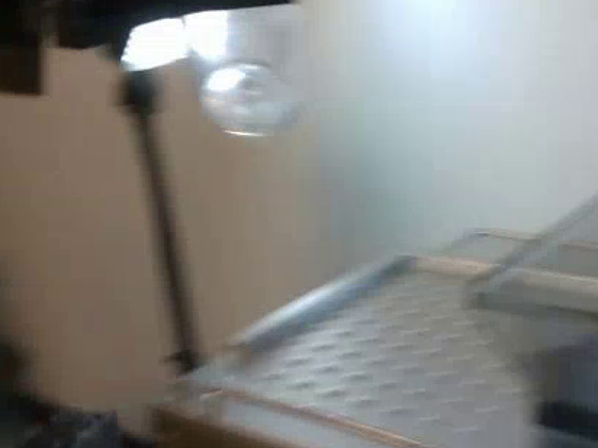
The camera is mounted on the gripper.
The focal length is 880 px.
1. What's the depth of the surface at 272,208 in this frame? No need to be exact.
Close to 157cm.
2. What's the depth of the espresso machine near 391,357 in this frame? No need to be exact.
Close to 42cm.
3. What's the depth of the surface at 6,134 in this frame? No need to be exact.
Close to 208cm.
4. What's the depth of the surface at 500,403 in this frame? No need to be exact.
Close to 36cm.
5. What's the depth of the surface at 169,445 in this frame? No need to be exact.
Close to 38cm.
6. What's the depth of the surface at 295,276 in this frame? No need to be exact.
Close to 158cm.
